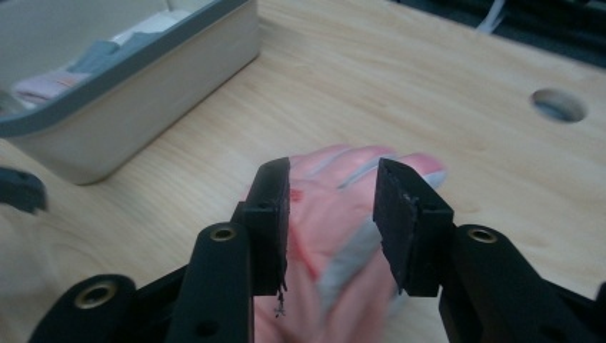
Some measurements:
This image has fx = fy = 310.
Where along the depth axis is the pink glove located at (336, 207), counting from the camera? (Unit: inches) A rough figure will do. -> 9
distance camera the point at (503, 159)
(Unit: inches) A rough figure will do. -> 11
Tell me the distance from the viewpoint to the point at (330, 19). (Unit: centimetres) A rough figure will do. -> 41
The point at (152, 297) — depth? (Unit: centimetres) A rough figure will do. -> 6
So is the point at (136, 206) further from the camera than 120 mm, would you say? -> yes
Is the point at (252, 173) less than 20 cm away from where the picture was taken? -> no
